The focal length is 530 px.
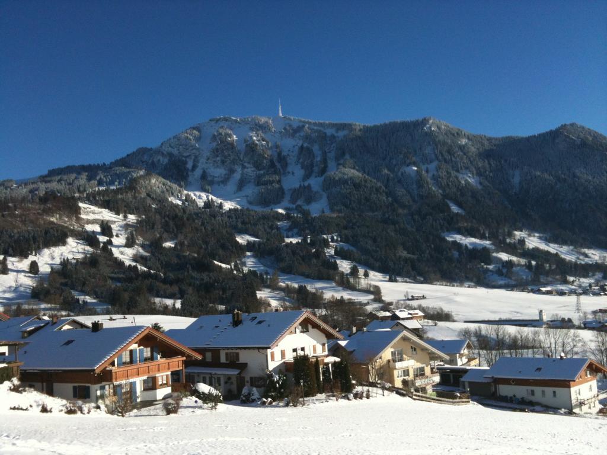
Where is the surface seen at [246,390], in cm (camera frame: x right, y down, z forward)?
(-363, 1047, 3397)

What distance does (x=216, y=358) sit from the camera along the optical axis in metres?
39.2

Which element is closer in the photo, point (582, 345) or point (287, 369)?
point (287, 369)

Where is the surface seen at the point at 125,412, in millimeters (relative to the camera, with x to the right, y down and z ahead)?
(-8562, 8934, 25562)

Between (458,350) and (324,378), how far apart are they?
28762mm

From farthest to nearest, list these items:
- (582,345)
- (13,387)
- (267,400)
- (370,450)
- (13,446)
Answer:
1. (582,345)
2. (267,400)
3. (13,387)
4. (370,450)
5. (13,446)

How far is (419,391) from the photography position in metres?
48.0

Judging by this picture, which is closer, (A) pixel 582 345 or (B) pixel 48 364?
(B) pixel 48 364

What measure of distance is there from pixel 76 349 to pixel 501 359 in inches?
1483

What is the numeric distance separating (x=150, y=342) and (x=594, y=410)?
37.4 meters

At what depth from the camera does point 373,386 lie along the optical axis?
1606 inches

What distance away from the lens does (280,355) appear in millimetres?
38125

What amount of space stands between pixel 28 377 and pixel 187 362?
12549 millimetres

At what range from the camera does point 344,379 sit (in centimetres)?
3641

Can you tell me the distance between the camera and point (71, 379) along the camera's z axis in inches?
1146

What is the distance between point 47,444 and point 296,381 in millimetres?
19321

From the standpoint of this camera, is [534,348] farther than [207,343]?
Yes

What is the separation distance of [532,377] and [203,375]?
28.0m

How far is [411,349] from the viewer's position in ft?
161

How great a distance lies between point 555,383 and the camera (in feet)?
145

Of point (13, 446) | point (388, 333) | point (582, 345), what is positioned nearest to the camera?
point (13, 446)

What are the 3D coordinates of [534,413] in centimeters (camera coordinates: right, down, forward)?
(1815, 1457, 4156)

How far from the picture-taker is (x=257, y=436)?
20.4 metres
